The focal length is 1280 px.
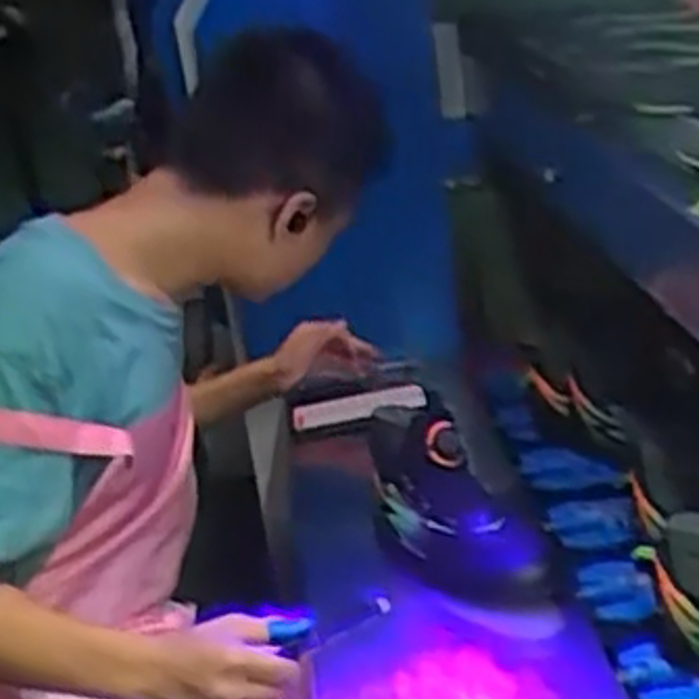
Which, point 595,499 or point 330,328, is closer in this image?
point 595,499

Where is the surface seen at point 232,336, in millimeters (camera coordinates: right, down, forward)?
(-160, -15, 1818)

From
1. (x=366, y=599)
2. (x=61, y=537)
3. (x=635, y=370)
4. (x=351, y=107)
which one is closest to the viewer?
(x=366, y=599)

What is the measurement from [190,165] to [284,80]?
0.123 m

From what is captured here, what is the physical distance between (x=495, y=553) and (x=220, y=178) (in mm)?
429

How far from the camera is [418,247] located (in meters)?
1.792

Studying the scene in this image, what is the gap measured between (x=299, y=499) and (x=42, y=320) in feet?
1.732

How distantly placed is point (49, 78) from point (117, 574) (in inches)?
17.77

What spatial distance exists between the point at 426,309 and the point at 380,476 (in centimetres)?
62.3

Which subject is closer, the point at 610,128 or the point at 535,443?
the point at 610,128

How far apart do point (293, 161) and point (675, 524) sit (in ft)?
1.552

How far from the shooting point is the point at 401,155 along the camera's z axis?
1720 millimetres

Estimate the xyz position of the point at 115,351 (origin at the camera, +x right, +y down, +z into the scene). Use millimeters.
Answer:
(-200, 4, 1140)

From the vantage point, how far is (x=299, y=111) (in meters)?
1.182

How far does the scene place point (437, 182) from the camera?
170.3 cm

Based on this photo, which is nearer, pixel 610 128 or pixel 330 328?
pixel 610 128

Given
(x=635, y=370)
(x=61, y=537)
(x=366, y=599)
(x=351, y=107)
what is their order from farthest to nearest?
(x=635, y=370) → (x=351, y=107) → (x=61, y=537) → (x=366, y=599)

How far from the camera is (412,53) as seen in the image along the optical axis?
163.3cm

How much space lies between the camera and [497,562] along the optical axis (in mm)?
1160

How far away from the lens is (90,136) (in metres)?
1.244

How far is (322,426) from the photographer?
1.558 meters

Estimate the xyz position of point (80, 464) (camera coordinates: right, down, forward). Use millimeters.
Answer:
(-222, 97, 1089)

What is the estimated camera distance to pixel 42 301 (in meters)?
1.110
